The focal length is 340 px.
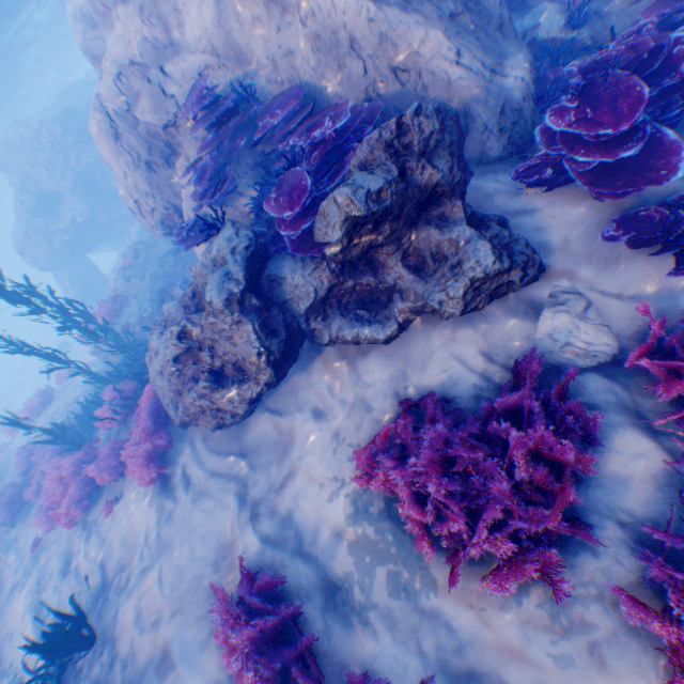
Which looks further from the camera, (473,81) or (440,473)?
(473,81)

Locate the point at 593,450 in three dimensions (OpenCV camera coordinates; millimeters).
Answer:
(2571, 1108, 3494)

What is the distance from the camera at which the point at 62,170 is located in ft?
68.8

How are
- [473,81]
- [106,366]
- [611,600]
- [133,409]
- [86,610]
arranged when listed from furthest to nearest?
1. [106,366]
2. [133,409]
3. [86,610]
4. [473,81]
5. [611,600]

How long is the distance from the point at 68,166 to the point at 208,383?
945 inches

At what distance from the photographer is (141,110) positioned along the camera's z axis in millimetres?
6734

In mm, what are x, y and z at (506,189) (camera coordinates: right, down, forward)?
(2305, -2140, 4805)

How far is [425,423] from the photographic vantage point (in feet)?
13.0

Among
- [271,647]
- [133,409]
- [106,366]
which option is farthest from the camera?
[106,366]

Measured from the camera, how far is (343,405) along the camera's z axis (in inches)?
205

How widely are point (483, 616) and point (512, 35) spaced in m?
8.26

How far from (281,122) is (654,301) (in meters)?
5.75

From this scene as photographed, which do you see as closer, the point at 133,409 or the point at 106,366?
the point at 133,409

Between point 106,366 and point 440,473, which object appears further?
point 106,366

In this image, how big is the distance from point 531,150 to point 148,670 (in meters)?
8.90

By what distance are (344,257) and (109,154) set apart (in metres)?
7.99

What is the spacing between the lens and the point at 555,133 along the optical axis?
15.5 ft

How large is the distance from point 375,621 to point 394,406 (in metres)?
2.34

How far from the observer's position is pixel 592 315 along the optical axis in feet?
12.4

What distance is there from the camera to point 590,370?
371 cm

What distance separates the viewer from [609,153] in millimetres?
3646

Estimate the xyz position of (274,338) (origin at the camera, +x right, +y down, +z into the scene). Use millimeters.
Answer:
(-1010, -56, 5090)

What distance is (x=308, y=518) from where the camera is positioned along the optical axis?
182 inches
